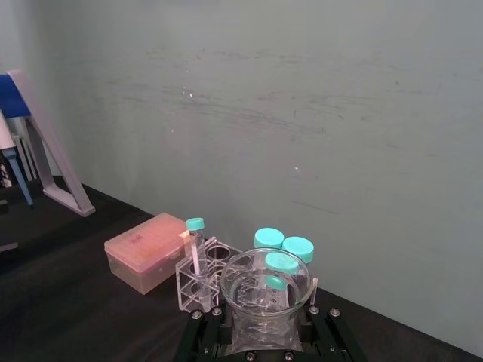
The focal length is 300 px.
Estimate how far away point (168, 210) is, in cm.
106.2
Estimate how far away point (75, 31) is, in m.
0.999
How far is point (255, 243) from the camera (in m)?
0.340
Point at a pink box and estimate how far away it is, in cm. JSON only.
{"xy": [143, 254], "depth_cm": 41.5}
